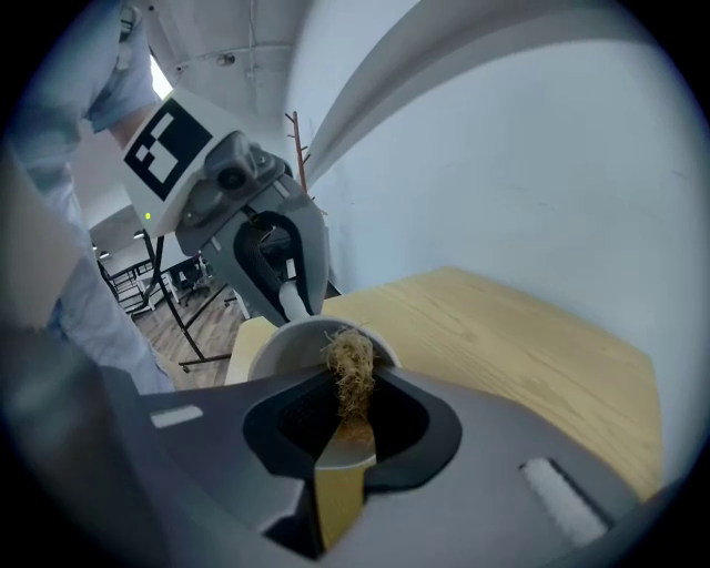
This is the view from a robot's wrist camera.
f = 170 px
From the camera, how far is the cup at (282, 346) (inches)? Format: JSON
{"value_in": 4.2}
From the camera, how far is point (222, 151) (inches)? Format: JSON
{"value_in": 2.6}
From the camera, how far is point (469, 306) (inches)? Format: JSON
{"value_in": 11.7}
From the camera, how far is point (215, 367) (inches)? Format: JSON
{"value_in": 39.0}
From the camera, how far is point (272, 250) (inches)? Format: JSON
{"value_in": 47.2}
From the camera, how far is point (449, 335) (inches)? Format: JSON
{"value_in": 9.5}
